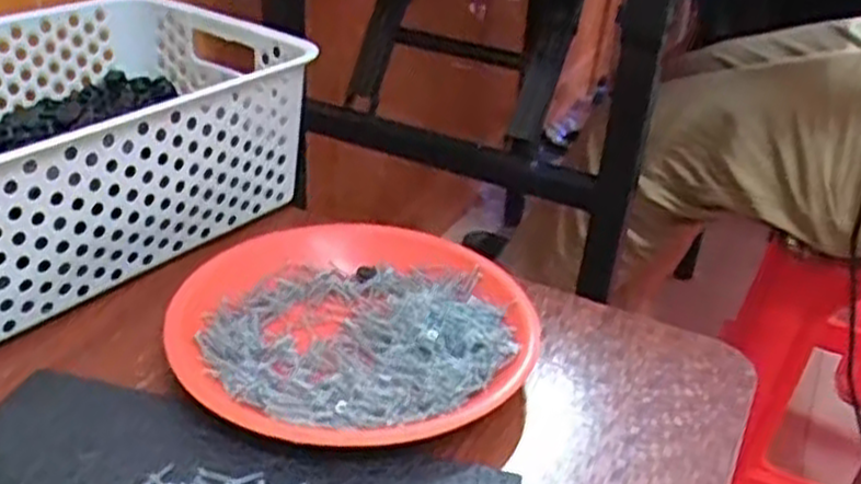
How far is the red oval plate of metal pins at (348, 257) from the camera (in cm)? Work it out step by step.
Endpoints: (163, 334), (540, 334)
Physical size ≈ 20.7 cm
Apparent size = 540 - 163 = 377 px
Focal length ≈ 860 px
Distance = focal length · physical size / apparent size = 860 · 20.7 / 377 = 47.2 cm
